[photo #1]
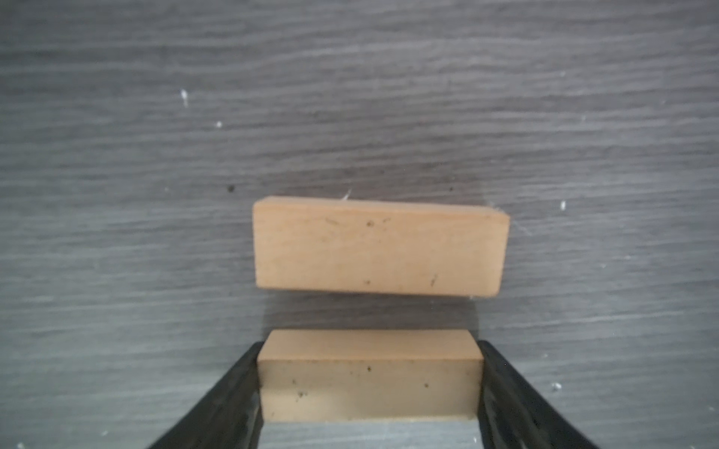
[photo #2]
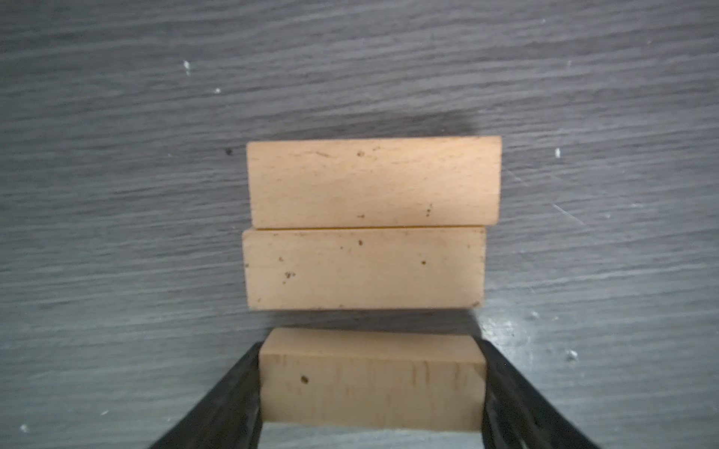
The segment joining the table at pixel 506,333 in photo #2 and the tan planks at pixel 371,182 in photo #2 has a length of 7cm.
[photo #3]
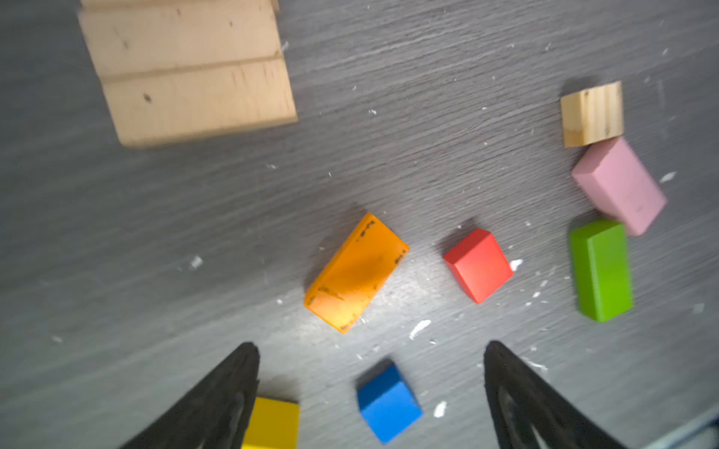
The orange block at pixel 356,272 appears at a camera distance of 13cm.
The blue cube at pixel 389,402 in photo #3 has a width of 3cm.
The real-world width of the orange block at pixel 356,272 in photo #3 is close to 3cm.
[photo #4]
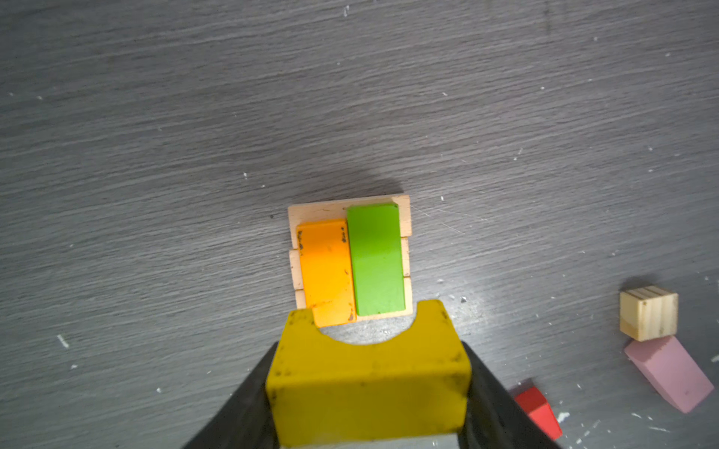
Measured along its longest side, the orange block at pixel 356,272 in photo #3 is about 6cm.
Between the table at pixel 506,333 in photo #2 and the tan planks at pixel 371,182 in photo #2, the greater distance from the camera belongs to the table.
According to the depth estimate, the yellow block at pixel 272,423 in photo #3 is 13cm from the camera.
